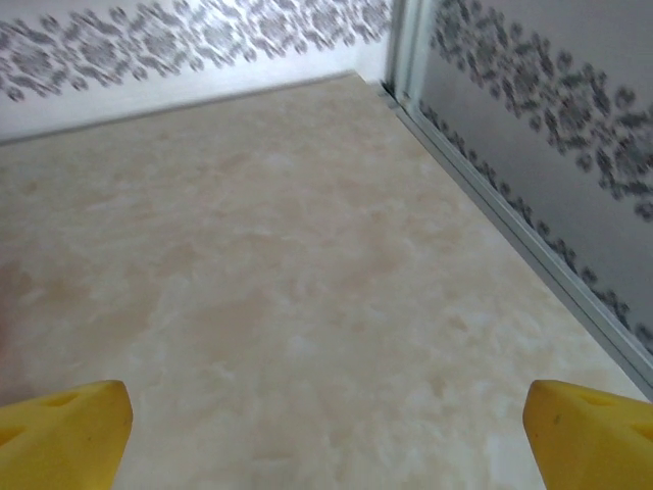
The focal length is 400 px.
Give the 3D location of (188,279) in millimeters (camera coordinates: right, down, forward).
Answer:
(-104, 22, 302)

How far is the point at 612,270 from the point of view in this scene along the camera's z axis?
31.6 cm

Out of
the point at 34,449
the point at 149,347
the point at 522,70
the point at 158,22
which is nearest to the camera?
the point at 34,449

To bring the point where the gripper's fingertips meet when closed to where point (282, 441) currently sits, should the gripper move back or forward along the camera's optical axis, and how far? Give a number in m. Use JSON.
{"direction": "forward", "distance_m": 0.136}

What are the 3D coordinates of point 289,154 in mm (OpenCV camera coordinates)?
(-37, -94, 399)

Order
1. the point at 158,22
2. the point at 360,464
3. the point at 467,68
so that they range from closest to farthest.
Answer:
the point at 360,464, the point at 158,22, the point at 467,68

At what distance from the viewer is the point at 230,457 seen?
223mm

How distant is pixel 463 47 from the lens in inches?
16.33

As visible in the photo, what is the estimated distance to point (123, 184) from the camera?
14.62 inches

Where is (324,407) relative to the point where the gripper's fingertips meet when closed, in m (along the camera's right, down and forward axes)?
(-0.002, 0.060, 0.148)

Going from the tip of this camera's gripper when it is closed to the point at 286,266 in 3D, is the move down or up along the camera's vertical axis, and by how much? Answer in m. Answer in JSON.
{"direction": "up", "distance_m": 0.022}

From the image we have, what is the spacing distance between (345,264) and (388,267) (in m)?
0.033

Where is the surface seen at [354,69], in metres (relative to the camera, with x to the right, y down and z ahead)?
(0.035, -0.227, 0.506)

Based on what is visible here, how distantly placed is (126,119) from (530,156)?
420mm

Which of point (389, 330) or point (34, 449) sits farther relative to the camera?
point (389, 330)

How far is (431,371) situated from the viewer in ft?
0.839

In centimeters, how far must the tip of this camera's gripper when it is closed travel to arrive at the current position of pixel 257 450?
15.9

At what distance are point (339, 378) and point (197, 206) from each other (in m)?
0.197

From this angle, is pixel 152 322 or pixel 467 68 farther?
pixel 467 68

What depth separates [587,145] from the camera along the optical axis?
309 mm

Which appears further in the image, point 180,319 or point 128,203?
point 128,203

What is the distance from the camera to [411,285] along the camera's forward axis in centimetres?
29.8

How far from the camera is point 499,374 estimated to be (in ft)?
0.834

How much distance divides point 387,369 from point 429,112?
364 mm

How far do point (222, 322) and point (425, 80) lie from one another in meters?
0.392

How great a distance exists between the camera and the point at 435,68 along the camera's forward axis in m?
0.473

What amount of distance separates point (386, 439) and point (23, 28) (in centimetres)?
45.6
